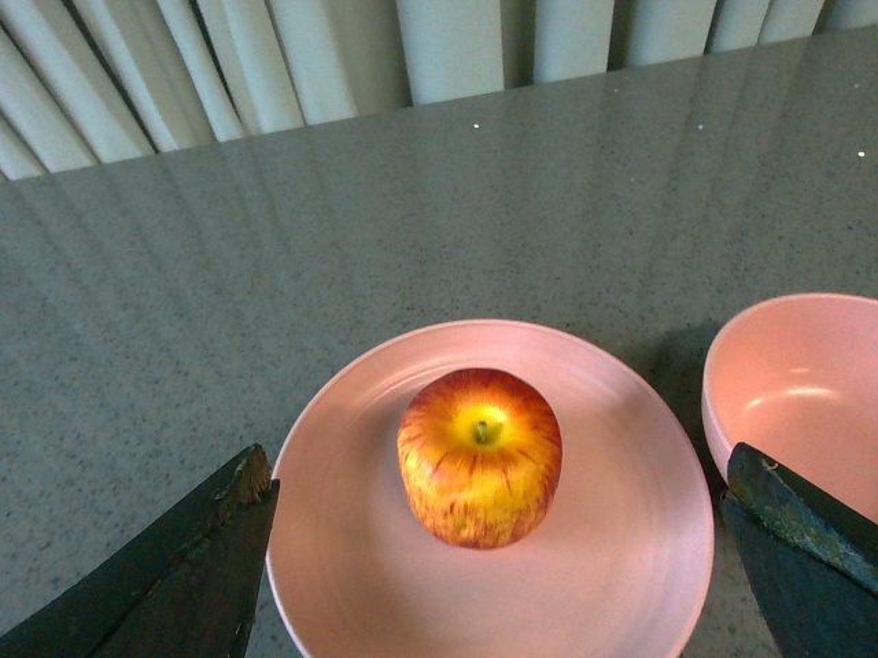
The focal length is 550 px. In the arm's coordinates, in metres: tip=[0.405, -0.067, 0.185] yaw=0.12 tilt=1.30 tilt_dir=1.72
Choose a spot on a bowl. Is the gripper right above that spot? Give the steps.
Bowl: pixel (804, 399)
Where the gripper would land: below the picture
Gap right in the picture: about 0.168 m
Gap up in the picture: about 0.119 m
Picture right, in the arm's axes = (cos(yaw), sin(yaw)) = (cos(0.12), sin(0.12)) = (0.993, 0.120)
Picture up, in the arm's axes = (-sin(yaw), cos(yaw)) = (-0.120, 0.993)
Move = gap right * picture right + gap up * picture up = 0.168 * (0.993, 0.120) + 0.119 * (-0.120, 0.993) = (0.153, 0.138) m
Target = tip + move = (0.405, -0.067) + (0.153, 0.138) = (0.558, 0.071) m
Distance to move = sqrt(0.153^2 + 0.138^2) = 0.206 m
Lined up (within 0.02 m)? 0.206 >= 0.02, so no
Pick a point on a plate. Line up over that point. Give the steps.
Plate: pixel (605, 576)
Where the gripper would land: below the picture
Gap right in the picture: about 0.052 m
Gap up in the picture: about 0.035 m
Picture right, in the arm's axes = (cos(yaw), sin(yaw)) = (cos(0.12), sin(0.12)) = (0.993, 0.120)
Picture up, in the arm's axes = (-sin(yaw), cos(yaw)) = (-0.120, 0.993)
Move = gap right * picture right + gap up * picture up = 0.052 * (0.993, 0.120) + 0.035 * (-0.120, 0.993) = (0.047, 0.041) m
Target = tip + move = (0.405, -0.067) + (0.047, 0.041) = (0.452, -0.026) m
Distance to move = sqrt(0.047^2 + 0.041^2) = 0.062 m
Lined up already (within 0.02 m)? 0.062 >= 0.02, so no
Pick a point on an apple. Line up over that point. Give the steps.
Apple: pixel (480, 454)
Where the gripper would land: below the picture
Gap right in the picture: about 0.000 m
Gap up in the picture: about 0.056 m
Picture right, in the arm's axes = (cos(yaw), sin(yaw)) = (cos(0.12), sin(0.12)) = (0.993, 0.120)
Picture up, in the arm's axes = (-sin(yaw), cos(yaw)) = (-0.120, 0.993)
Move = gap right * picture right + gap up * picture up = 0.000 * (0.993, 0.120) + 0.056 * (-0.120, 0.993) = (-0.007, 0.056) m
Target = tip + move = (0.405, -0.067) + (-0.007, 0.056) = (0.398, -0.011) m
Distance to move = sqrt((-0.007)^2 + 0.056^2) = 0.056 m
Lined up already (within 0.02 m)? 0.056 >= 0.02, so no
